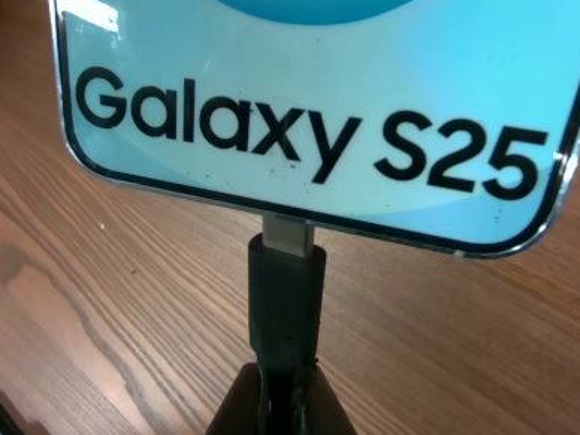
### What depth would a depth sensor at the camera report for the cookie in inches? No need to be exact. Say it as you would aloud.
Not in the image

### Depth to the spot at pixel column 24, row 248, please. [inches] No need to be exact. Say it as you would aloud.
Twenty-one inches

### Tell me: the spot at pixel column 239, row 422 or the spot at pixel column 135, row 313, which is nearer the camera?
The spot at pixel column 239, row 422

